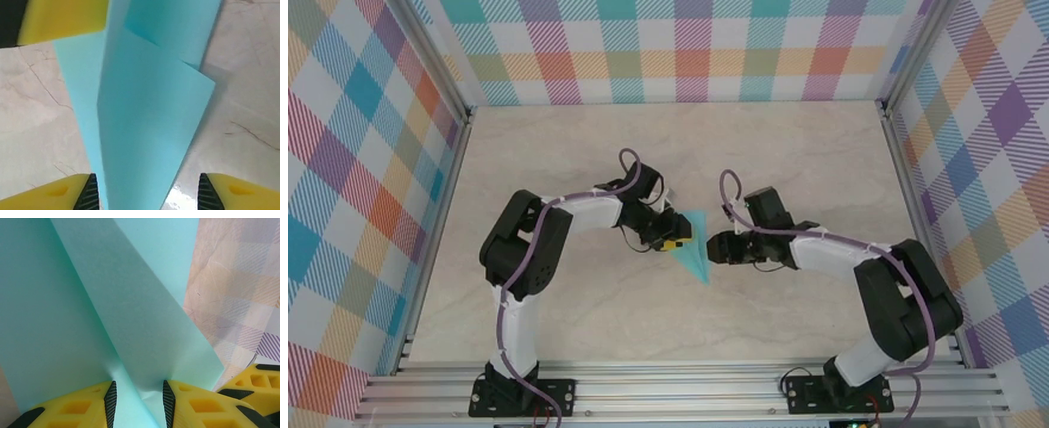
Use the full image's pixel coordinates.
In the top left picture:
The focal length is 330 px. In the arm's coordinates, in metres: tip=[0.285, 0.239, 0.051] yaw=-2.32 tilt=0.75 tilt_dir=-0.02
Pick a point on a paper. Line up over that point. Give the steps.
Paper: at (147, 115)
Going straight down, the gripper lands at: (204, 162)
Gap right in the picture ≈ -0.026 m
Gap up in the picture ≈ 0.017 m
Picture right, in the arm's axes = (cos(yaw), sin(yaw)) = (cos(-2.32), sin(-2.32)) = (-0.681, -0.732)
Picture up, in the arm's axes = (-sin(yaw), cos(yaw)) = (0.732, -0.681)
Move = gap right * picture right + gap up * picture up = -0.026 * (-0.681, -0.732) + 0.017 * (0.732, -0.681) = (0.030, 0.007) m
Target = tip + move = (0.285, 0.239) + (0.030, 0.007) = (0.315, 0.246) m
Length of the move = sqrt(0.030^2 + 0.007^2) = 0.031 m
Lined up before moving (within 0.02 m)? 0.031 >= 0.02, so no
